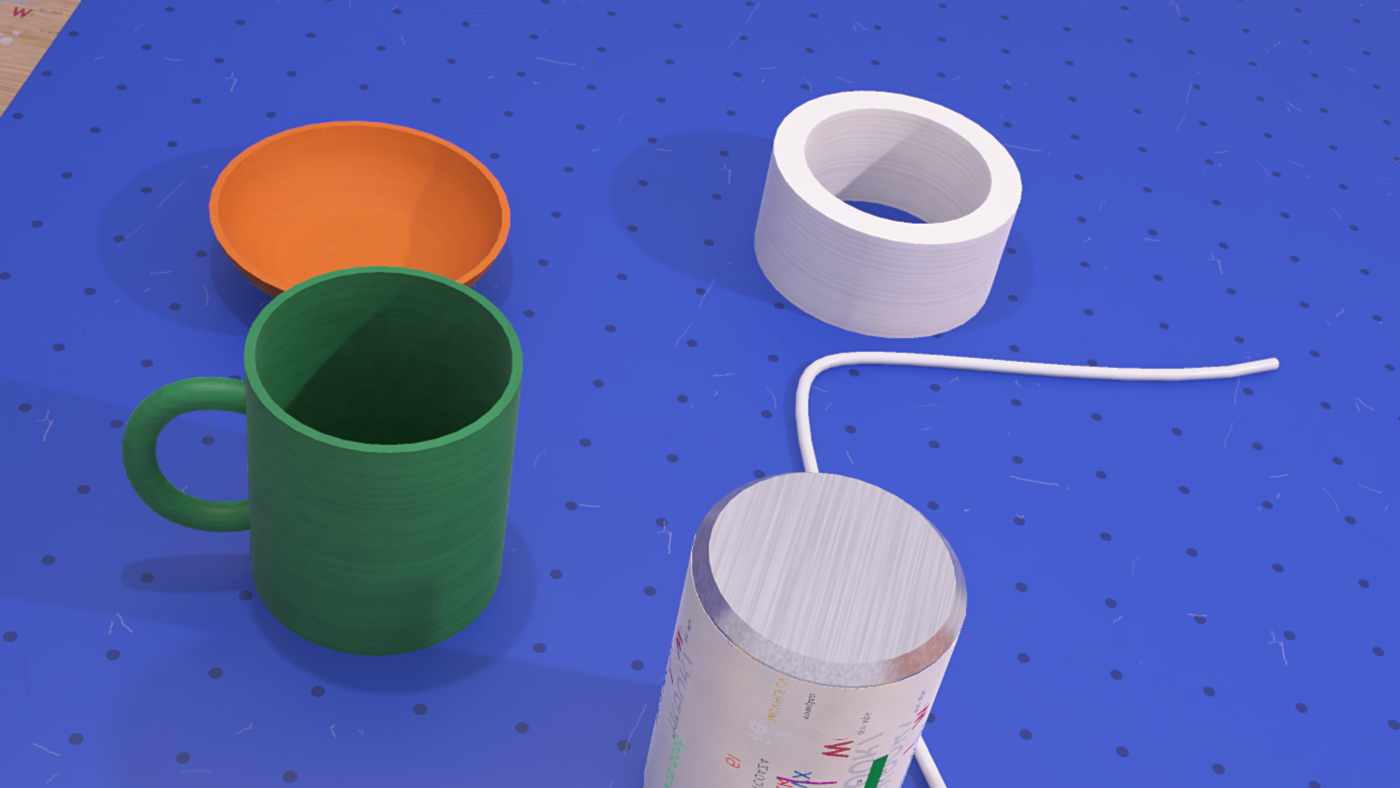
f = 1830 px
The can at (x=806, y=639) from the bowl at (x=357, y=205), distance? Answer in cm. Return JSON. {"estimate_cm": 33.9}
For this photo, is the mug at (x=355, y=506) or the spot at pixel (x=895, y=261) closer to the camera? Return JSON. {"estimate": "mug at (x=355, y=506)"}
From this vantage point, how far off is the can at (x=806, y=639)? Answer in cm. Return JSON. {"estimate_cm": 46.1}
